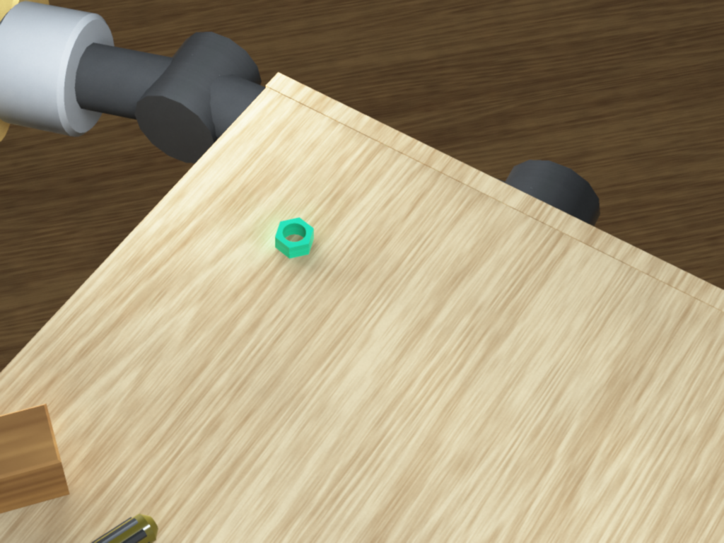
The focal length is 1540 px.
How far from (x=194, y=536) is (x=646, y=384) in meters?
0.165

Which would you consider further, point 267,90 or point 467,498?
point 267,90

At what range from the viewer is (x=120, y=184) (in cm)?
255.8

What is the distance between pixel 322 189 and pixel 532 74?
219.4 centimetres

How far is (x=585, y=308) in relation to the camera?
557mm

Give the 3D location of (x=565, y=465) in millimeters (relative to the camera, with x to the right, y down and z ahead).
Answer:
(68, 65, 518)

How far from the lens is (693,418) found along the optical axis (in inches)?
20.89

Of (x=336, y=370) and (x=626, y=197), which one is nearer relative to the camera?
(x=336, y=370)

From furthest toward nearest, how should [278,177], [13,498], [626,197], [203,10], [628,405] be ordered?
[203,10] → [626,197] → [278,177] → [628,405] → [13,498]

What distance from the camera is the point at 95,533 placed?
1.635 feet

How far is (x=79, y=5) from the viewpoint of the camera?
280.7 centimetres

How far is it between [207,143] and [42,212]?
1.689 m

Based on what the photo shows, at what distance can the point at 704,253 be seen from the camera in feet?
8.219

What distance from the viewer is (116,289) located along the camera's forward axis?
0.556m

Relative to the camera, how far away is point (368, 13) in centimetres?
281.5

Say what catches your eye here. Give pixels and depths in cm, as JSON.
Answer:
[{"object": "nut", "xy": [294, 229], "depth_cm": 57.1}]

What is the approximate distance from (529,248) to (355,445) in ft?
0.350

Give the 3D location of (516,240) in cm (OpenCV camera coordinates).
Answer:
(5.8, -1.2, 57.5)
